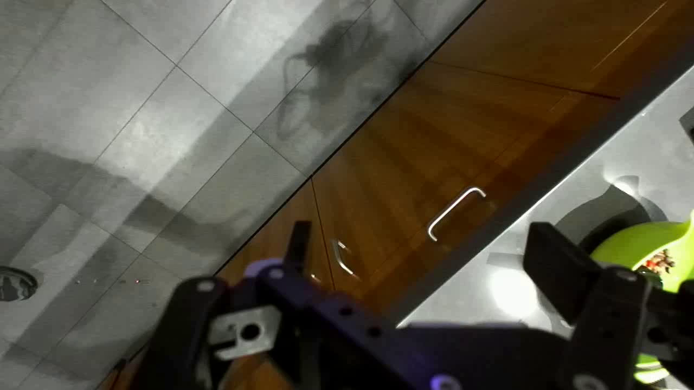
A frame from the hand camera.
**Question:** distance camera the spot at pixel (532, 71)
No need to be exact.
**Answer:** 73 cm.

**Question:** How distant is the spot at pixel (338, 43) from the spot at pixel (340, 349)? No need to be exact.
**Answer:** 126 cm.

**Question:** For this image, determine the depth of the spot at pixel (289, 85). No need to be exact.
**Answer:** 126 cm.

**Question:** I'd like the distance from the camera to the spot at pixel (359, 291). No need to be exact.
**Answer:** 69 cm.

